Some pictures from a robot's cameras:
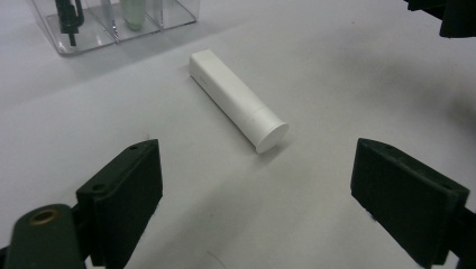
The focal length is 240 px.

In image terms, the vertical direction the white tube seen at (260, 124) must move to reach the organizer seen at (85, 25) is up.
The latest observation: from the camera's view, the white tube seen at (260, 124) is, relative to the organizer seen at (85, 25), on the right.
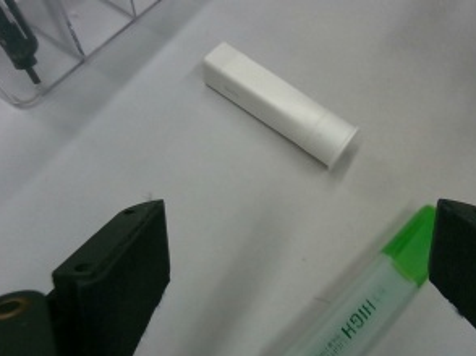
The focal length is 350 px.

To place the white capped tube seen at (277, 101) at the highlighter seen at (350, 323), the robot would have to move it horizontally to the right in the image.
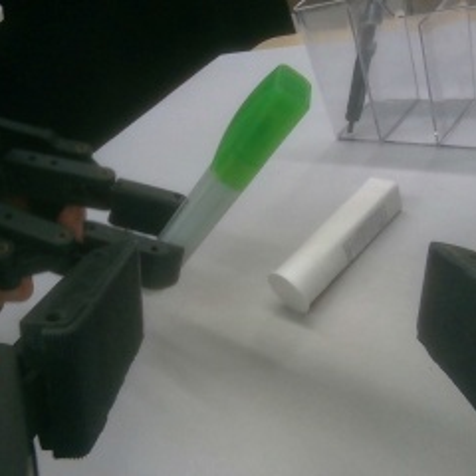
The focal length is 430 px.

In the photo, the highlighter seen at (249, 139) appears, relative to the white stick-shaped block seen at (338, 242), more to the left.
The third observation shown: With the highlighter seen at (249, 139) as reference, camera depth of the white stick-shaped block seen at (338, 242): farther.
